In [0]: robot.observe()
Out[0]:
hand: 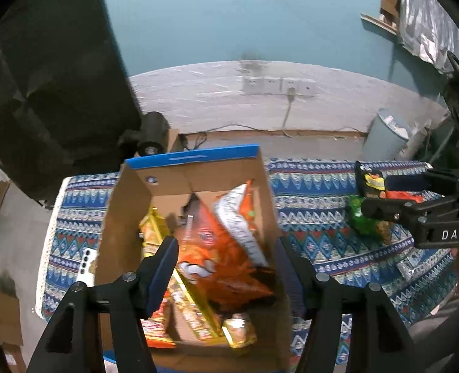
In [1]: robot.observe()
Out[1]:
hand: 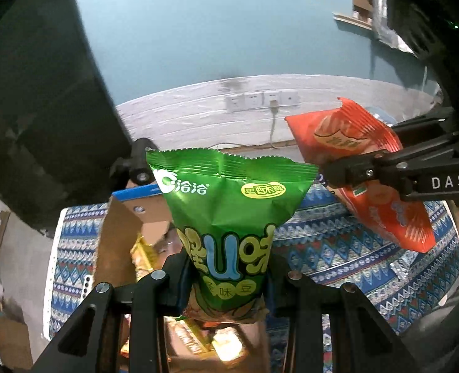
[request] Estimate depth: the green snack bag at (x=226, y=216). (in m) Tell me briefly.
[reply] 0.073 m, roughly.
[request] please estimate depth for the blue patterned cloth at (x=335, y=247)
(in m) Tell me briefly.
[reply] The blue patterned cloth at (x=335, y=247) sits about 0.309 m away.
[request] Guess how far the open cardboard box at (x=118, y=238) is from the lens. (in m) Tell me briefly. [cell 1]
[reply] Roughly 0.288 m.
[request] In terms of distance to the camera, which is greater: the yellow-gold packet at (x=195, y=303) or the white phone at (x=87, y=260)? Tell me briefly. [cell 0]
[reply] The white phone is further.
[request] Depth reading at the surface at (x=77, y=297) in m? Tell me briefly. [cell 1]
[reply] Estimated at 0.275 m.
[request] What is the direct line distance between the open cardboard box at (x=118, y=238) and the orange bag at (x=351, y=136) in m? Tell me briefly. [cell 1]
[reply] About 0.361 m, straight-line.
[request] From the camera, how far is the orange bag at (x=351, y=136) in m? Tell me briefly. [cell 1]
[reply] Somewhere near 0.125 m.
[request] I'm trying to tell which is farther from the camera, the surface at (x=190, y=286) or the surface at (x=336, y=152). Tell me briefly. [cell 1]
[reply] The surface at (x=336, y=152) is more distant.
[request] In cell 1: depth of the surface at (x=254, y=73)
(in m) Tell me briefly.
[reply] Depth: 0.698 m.
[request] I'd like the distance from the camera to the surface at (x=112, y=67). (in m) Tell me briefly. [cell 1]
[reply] It's roughly 0.567 m from the lens.
